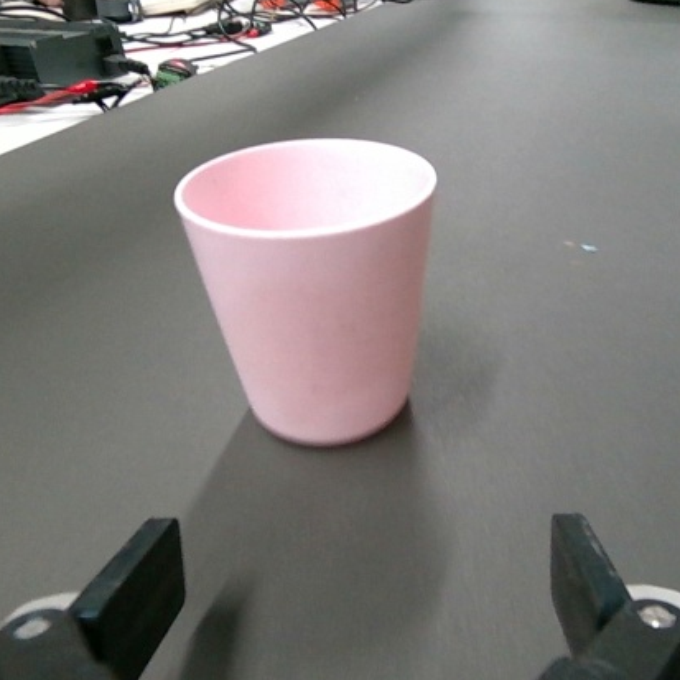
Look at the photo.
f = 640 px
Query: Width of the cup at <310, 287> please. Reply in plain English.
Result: From the image, the width of the cup at <310, 287> is estimated at 6.4 cm.
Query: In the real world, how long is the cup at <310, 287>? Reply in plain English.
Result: The estimated length of the cup at <310, 287> is 9.8 cm.
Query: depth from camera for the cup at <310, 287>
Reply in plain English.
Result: The camera is separated from the cup at <310, 287> by 16.7 cm.
